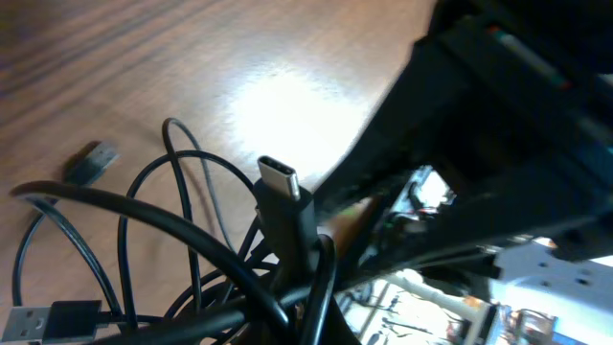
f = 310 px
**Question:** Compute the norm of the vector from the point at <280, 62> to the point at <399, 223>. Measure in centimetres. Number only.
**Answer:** 26.6

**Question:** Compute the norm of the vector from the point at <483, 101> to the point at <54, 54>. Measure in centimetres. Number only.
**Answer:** 21.4

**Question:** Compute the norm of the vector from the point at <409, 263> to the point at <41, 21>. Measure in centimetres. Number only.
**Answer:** 21.6

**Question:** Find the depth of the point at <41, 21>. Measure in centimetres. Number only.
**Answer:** 16.5

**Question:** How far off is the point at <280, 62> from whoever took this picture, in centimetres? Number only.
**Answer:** 28.1

